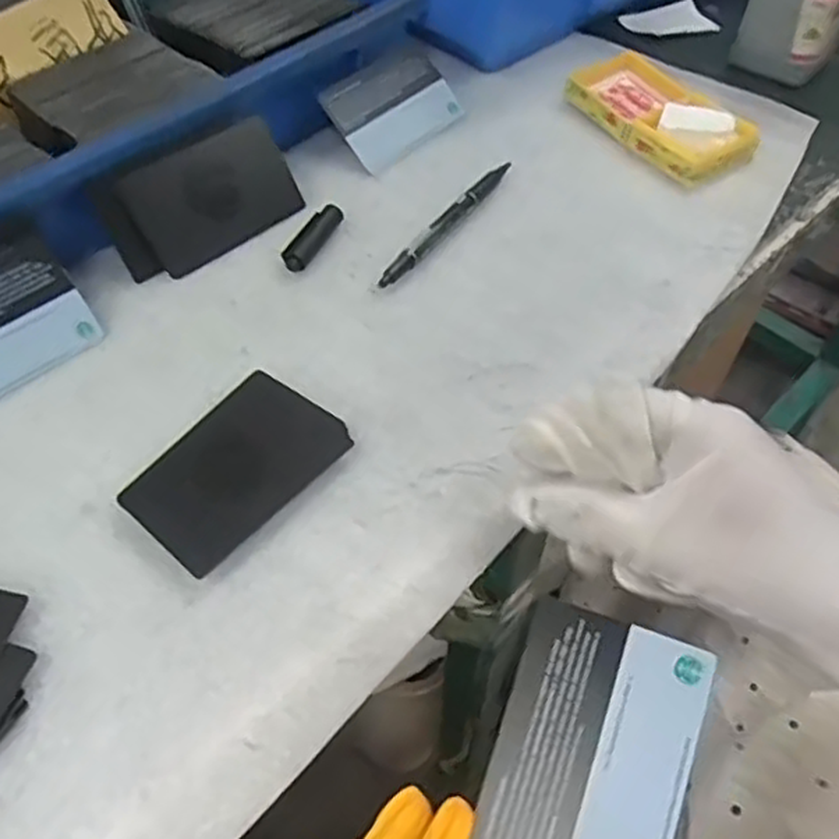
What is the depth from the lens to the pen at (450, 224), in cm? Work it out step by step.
Opposite edges: (377, 288), (508, 162)
True span across the view ≈ 9.8 cm
Span in pixels = √((508 - 377)² + (288 - 162)²) = 182 px
Focal length ≈ 780 px
Depth = focal length · true span / span in pixels = 780 · 9.8 / 182 = 42.0 cm
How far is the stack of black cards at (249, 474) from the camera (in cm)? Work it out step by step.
Opposite edges: (157, 540), (312, 401)
True span across the view ≈ 8.8 cm
Span in pixels = √((312 - 157)² + (540 - 401)²) = 208 px
Depth = focal length · true span / span in pixels = 780 · 8.8 / 208 = 33.0 cm
